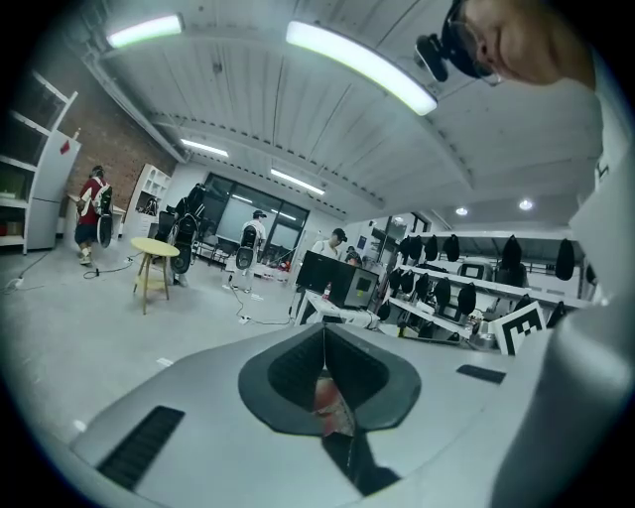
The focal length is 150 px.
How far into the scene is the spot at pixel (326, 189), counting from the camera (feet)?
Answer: 11.9
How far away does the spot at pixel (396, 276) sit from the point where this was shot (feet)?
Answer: 5.4
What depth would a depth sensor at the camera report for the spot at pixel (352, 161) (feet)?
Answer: 7.4
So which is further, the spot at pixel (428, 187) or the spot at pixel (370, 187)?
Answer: spot at pixel (370, 187)
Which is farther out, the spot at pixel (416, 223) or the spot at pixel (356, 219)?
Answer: spot at pixel (416, 223)
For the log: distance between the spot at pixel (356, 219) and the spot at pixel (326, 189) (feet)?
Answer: 5.0
